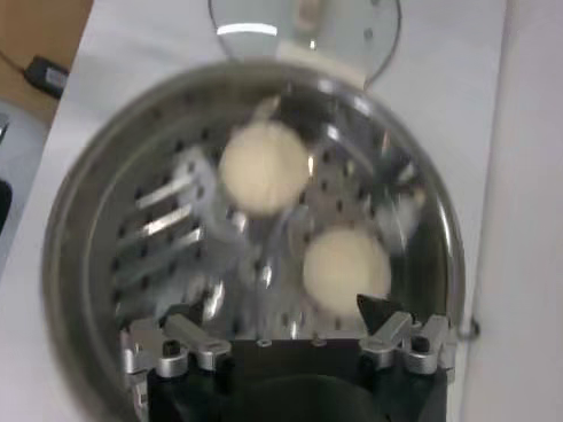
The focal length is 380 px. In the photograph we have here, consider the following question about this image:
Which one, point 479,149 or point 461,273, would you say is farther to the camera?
point 479,149

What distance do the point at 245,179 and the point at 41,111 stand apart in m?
1.143

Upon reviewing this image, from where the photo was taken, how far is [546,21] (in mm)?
550

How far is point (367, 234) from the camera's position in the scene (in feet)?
1.070

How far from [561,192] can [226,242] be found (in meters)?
0.394

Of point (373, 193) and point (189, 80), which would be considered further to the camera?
point (373, 193)

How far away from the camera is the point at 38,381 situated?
16.00 inches

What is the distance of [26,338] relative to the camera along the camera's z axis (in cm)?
41.2

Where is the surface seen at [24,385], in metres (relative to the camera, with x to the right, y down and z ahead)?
(-0.288, 0.196, 0.403)

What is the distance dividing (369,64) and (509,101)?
0.714 feet

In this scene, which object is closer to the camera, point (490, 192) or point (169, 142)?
point (169, 142)

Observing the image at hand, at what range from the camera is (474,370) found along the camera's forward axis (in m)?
0.489

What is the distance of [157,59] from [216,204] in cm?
28.1

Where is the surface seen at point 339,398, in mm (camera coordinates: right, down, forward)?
(20, 63, 126)

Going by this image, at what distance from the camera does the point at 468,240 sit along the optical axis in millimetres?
540

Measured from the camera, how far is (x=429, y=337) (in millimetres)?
160

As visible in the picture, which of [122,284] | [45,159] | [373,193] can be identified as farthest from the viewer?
[45,159]

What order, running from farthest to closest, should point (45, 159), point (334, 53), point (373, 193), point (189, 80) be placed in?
1. point (334, 53)
2. point (45, 159)
3. point (373, 193)
4. point (189, 80)

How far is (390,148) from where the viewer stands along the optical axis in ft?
1.022

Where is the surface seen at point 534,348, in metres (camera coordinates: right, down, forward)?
(0.277, 0.150, 0.419)

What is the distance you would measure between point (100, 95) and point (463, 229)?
0.525 m

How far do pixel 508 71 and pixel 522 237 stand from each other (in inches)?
10.81

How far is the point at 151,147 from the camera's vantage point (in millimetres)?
322
